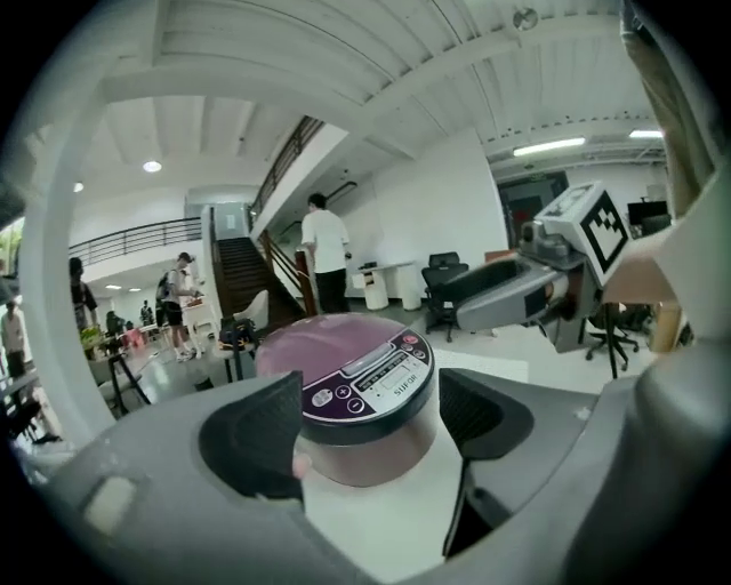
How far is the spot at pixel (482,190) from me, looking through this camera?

1.87 meters

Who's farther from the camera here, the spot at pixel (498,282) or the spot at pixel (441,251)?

The spot at pixel (441,251)

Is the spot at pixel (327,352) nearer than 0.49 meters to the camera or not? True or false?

True

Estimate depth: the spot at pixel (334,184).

3.06 meters

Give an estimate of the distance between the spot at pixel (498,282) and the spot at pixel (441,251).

2.51 meters

